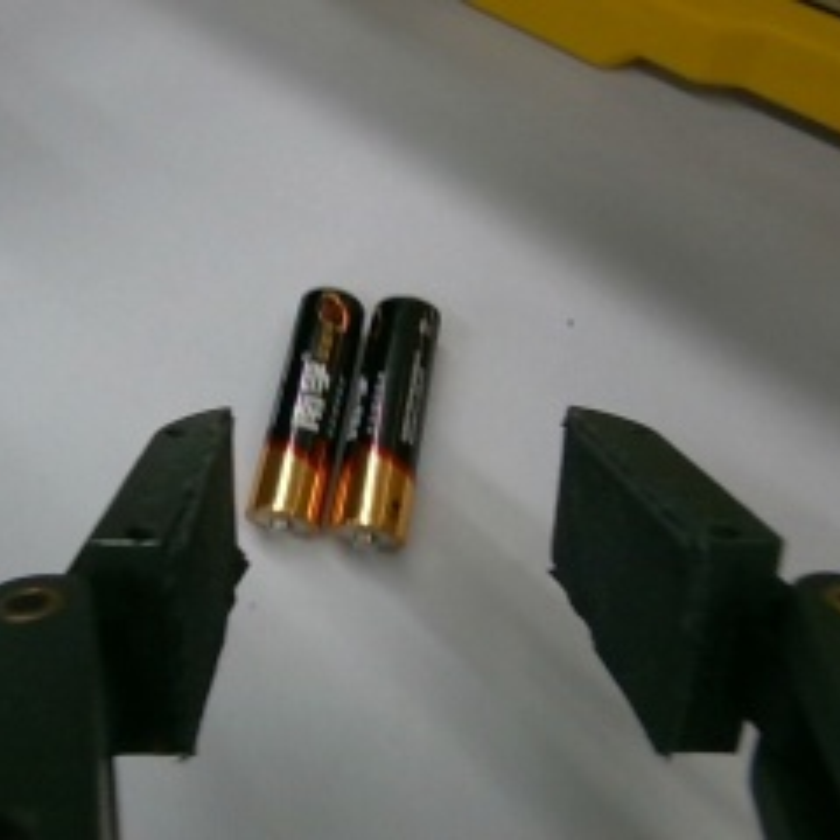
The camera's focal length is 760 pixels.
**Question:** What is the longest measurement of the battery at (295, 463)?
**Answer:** Approx. 48 mm

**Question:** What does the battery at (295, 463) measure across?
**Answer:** Approx. 13 mm

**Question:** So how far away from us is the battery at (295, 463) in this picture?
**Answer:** Approx. 139 mm

